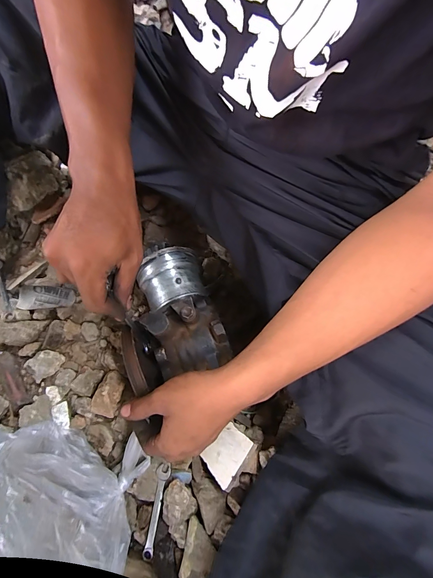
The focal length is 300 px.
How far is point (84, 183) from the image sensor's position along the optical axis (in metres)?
0.281

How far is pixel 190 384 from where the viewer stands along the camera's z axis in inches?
11.12

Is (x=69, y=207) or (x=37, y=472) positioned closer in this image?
(x=69, y=207)

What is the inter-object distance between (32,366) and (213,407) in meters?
0.331

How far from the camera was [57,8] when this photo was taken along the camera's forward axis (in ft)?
0.850

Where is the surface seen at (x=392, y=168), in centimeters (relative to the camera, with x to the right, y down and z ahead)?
(17.8, -12.3, 30.7)

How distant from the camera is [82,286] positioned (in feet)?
0.863

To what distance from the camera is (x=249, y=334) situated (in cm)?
44.2

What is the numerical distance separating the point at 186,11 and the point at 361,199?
22.9 cm

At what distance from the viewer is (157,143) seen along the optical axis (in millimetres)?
365

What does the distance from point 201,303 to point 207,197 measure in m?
0.132

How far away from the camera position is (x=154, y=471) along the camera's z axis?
0.390 meters

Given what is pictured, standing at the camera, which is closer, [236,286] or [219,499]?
[219,499]

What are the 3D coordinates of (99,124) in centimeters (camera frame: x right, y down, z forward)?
(-10.6, -14.9, 27.3)

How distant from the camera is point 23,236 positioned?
568mm

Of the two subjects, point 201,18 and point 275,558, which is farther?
point 275,558

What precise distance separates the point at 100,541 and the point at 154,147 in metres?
0.444

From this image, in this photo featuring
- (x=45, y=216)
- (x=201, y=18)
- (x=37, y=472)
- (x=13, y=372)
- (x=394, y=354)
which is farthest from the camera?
(x=45, y=216)

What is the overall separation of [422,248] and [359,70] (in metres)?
0.129

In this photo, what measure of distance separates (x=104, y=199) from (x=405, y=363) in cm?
29.6

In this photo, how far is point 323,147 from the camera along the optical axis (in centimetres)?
27.2

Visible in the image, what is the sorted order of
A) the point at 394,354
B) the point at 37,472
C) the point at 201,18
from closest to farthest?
the point at 201,18, the point at 394,354, the point at 37,472

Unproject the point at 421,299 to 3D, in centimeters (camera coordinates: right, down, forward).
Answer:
(15.9, 0.8, 23.4)
